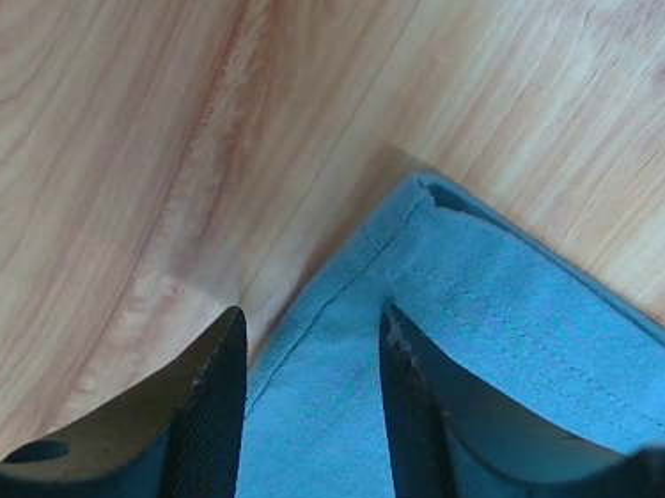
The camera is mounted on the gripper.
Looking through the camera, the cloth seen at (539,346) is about 15.1 cm away.
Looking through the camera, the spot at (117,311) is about 15.7 cm away.
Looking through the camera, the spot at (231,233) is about 14.4 cm away.
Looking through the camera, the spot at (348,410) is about 16.5 cm away.
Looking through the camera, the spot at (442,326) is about 15.0 cm away.
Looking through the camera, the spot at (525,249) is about 13.8 cm away.
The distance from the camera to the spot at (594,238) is 13.8 cm.
